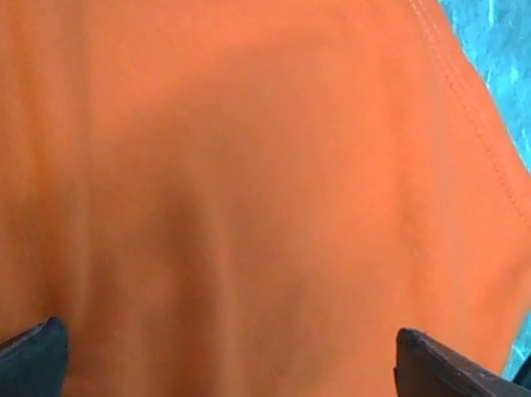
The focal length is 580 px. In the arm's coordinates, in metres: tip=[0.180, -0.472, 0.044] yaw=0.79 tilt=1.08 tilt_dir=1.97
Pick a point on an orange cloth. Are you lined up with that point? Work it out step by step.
Orange cloth: pixel (203, 136)
Spot straight below the gripper: (175, 335)
Offset right in the image ≈ 0.007 m
Offset up in the image ≈ 0.061 m
Image right, in the arm's axes = (cos(yaw), sin(yaw)) = (cos(0.79), sin(0.79)) = (0.704, 0.710)
Image up, in the arm's axes = (-sin(yaw), cos(yaw)) = (-0.710, 0.704)
Move = offset right × image right + offset up × image up = 0.007 × (0.704, 0.710) + 0.061 × (-0.710, 0.704) = (-0.038, 0.048) m
Goal = tip + move = (0.180, -0.472) + (-0.038, 0.048) = (0.142, -0.424) m
Length of the move = √((-0.038)² + 0.048²) = 0.061 m
Lined up (within 0.02 m)? 0.061 ≥ 0.02, so no
